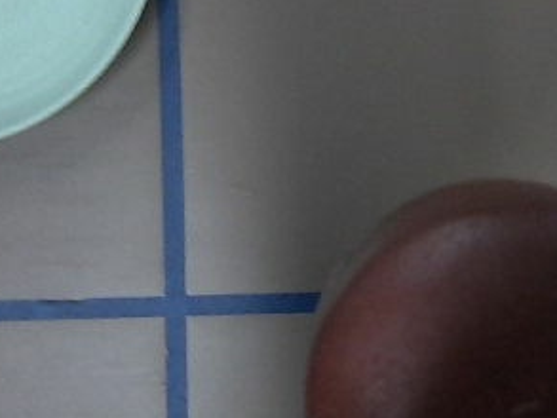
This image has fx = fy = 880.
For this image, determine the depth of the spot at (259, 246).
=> The spot at (259, 246) is at a depth of 411 millimeters.
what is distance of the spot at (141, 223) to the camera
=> The depth of the spot at (141, 223) is 412 millimeters.
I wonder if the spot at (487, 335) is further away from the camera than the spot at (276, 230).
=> no
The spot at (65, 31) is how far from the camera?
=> Relative to the camera, the spot at (65, 31) sits at a depth of 397 millimeters.
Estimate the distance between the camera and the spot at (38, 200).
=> In camera coordinates, the spot at (38, 200) has a depth of 412 millimeters.
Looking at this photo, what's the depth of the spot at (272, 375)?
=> Looking through the camera, the spot at (272, 375) is about 419 millimeters away.
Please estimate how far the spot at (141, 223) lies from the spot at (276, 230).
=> The distance separating the spot at (141, 223) and the spot at (276, 230) is roughly 62 millimeters.
